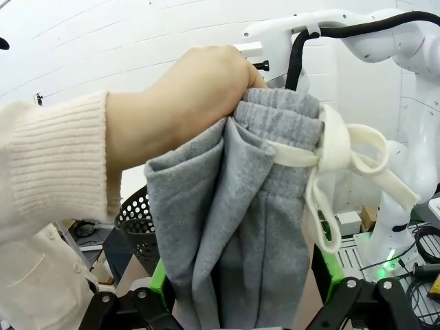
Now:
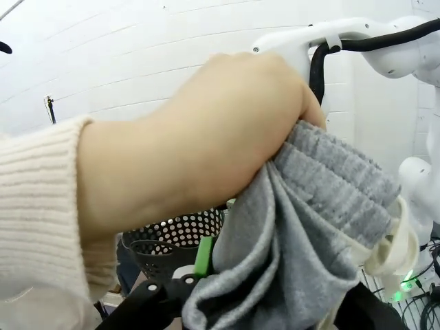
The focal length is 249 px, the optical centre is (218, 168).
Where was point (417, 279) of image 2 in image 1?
[400, 259]
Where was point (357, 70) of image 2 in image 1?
[340, 61]
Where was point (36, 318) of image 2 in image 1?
[35, 301]
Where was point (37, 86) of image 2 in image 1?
[27, 83]
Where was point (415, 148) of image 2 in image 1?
[399, 137]
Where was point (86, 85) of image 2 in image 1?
[75, 81]
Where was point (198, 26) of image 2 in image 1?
[184, 21]
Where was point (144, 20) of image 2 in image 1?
[131, 15]
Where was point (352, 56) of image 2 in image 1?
[335, 48]
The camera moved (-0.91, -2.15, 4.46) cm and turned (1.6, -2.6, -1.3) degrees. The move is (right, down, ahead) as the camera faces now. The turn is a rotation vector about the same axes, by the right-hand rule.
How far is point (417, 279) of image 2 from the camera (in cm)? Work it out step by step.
Match in image 1: (400, 259)
Lens distortion: too large to triangulate
Estimated depth: about 53.5 cm
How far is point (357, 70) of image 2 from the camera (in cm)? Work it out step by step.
Match in image 1: (340, 61)
Lens distortion: too large to triangulate
Estimated depth: about 134.0 cm
